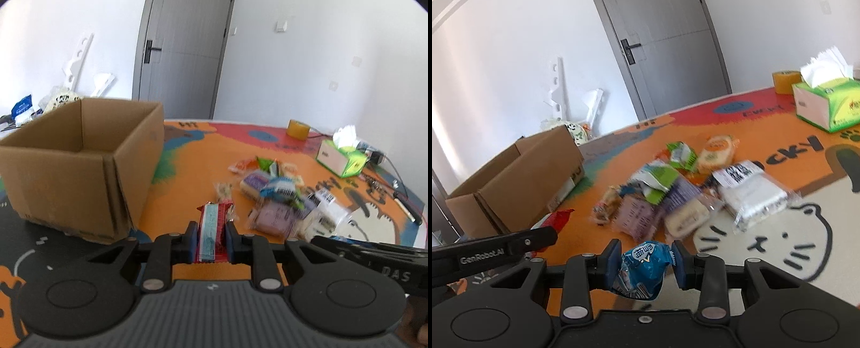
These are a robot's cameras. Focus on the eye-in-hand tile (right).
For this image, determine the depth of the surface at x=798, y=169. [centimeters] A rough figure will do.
23 cm
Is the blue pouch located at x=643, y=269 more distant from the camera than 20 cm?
no
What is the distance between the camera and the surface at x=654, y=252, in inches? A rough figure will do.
5 in
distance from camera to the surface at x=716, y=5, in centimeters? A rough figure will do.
140 cm
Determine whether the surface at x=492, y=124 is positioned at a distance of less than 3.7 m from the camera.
yes
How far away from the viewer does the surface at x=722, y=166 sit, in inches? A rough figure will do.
10 in
